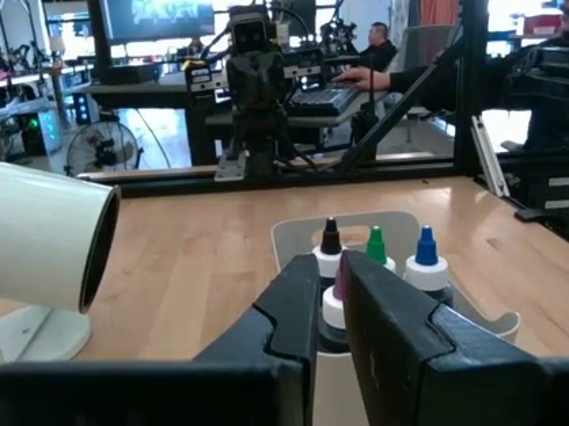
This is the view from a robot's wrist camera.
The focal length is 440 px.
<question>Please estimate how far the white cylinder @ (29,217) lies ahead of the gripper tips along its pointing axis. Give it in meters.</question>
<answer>Estimated 0.192 meters.</answer>
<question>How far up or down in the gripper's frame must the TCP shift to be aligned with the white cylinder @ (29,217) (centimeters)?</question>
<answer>You'd move 7.3 centimeters down.</answer>
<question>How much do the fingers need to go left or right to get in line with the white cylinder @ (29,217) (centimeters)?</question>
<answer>My estimate is 19.5 centimeters left.</answer>
